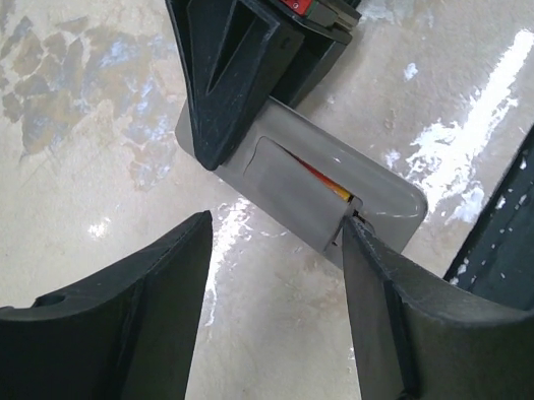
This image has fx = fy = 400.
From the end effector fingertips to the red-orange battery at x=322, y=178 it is 3.6 cm.
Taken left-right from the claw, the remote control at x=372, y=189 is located 4.0 cm right.
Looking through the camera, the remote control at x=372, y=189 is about 16.5 cm away.
